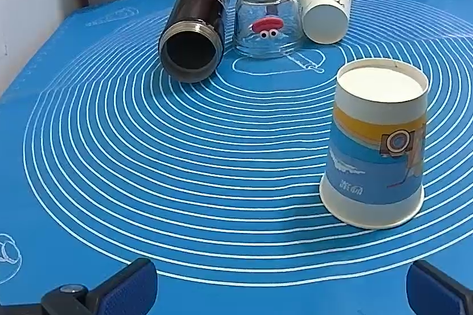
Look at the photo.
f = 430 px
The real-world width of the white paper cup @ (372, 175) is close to 5.3 cm.
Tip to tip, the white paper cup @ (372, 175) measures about 10.1 cm.
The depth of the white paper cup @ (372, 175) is 23.2 cm.
